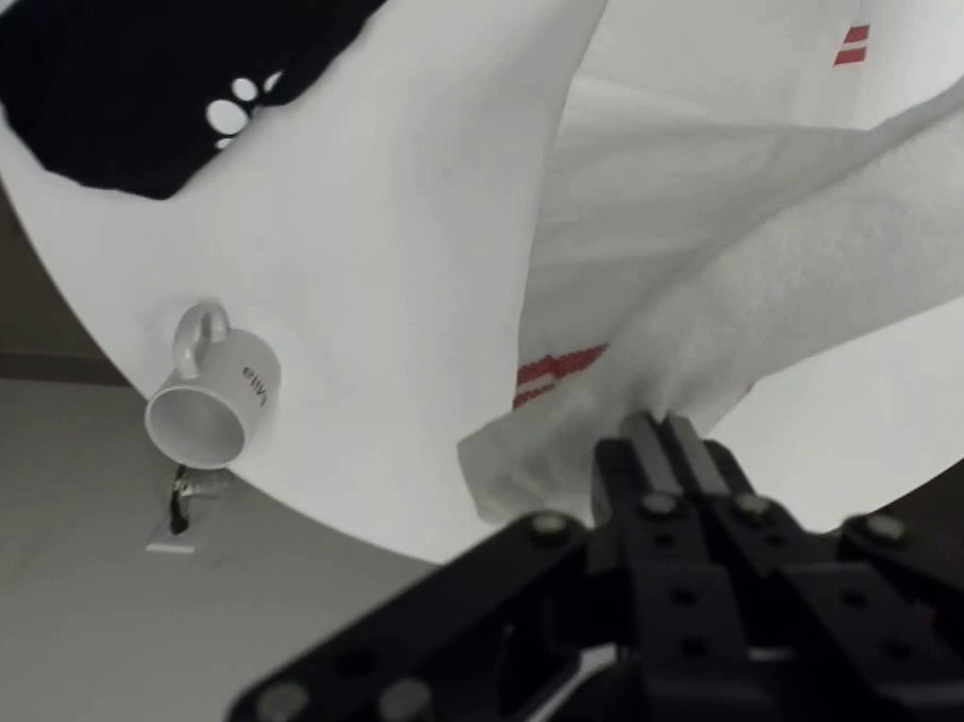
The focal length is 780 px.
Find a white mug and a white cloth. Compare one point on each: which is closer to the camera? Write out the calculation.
White mug: at (225, 365), depth ≈ 63.7 cm
White cloth: at (745, 242), depth ≈ 15.9 cm
Compare the depths: 15.9 < 63.7
Answer: white cloth
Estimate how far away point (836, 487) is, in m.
0.736
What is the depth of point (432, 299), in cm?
65.3
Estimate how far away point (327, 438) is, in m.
0.741
